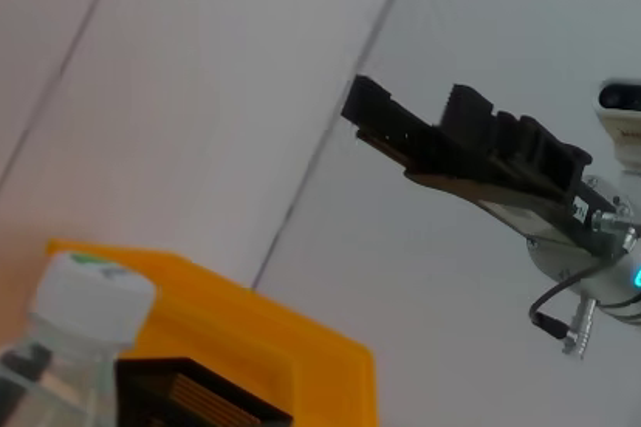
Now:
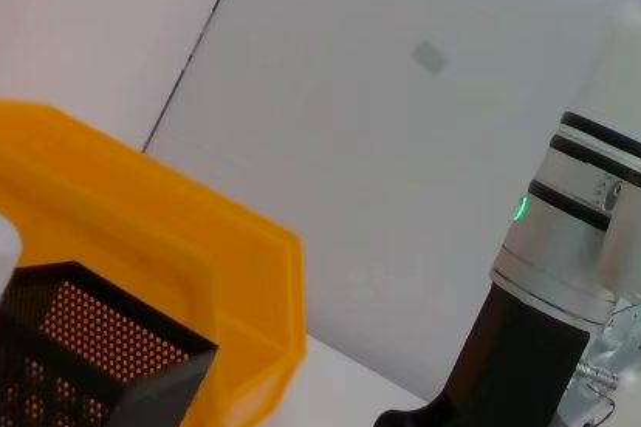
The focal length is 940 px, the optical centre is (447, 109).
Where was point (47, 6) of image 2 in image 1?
[170, 170]
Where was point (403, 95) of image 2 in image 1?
[470, 231]
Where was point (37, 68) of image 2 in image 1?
[162, 221]
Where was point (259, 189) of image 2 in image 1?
[348, 322]
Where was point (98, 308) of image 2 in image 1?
[204, 392]
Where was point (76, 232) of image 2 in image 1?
[189, 341]
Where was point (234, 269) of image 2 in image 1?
[317, 380]
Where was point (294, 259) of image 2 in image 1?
[367, 368]
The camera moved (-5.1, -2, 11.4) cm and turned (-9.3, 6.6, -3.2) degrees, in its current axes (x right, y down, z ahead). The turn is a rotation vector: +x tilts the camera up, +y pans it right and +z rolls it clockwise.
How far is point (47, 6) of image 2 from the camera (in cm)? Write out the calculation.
Same point in image 1: (170, 170)
Lens distortion: small
Corrected for the turn = (170, 170) rotated by (9.3, -6.6, 3.2) degrees = (47, -3)
Shift in y = -3 - 6 = -9 px, too small to triangulate
Depth ≈ 62.5 cm
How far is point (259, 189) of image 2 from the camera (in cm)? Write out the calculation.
Same point in image 1: (348, 322)
Lens distortion: small
Corrected for the turn = (348, 322) rotated by (9.3, -6.6, 3.2) degrees = (233, 160)
Shift in y = 160 - 189 = -29 px
Pixels from centre = 160 - 109 = 51 px
Depth = (focal length · move down - pixels from centre · move ahead) / shift = (940 · (-2) - 51 · 11.4) / (-29) = (-1880 - 581.4) / (-29) = -2461.4 / (-29) = 84.9 cm
